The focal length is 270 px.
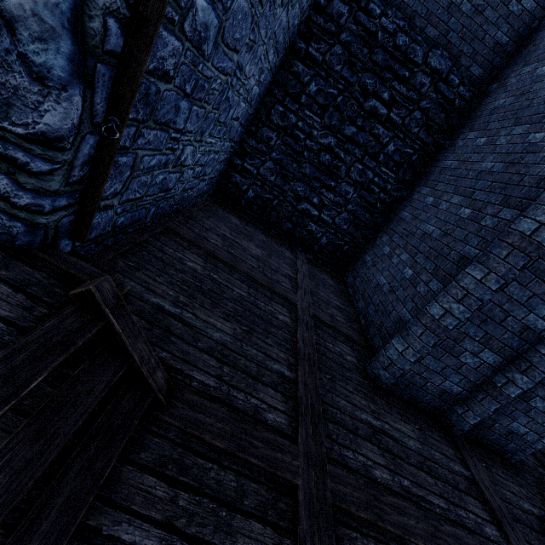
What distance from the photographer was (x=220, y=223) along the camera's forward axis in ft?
20.4

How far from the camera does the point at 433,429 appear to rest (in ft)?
14.0

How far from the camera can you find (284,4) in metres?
4.58

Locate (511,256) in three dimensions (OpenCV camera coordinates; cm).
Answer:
(305, -20, 348)

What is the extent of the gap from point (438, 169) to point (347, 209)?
7.91ft

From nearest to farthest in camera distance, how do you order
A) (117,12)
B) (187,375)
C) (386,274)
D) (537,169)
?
(117,12) < (187,375) < (537,169) < (386,274)

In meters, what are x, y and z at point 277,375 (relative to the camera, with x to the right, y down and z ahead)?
(0.06, 1.22, 3.22)

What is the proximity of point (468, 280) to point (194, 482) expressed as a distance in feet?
13.0

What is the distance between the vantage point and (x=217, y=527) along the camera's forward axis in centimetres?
177

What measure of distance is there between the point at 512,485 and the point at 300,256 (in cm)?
579

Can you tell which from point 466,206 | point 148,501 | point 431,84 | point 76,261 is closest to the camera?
point 148,501

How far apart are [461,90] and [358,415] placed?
8.19 m

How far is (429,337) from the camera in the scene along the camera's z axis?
157 inches

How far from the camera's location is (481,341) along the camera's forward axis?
396cm

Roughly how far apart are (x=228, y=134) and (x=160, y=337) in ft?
15.9

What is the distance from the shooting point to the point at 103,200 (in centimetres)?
287

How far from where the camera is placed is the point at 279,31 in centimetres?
513

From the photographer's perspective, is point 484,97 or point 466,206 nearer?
point 466,206

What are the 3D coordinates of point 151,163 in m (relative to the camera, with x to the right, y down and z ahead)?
(-1.51, -1.36, 3.38)

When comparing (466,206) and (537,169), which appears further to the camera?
(466,206)

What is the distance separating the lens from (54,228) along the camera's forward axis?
2068mm

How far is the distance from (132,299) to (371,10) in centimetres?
816

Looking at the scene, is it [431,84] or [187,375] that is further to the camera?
[431,84]
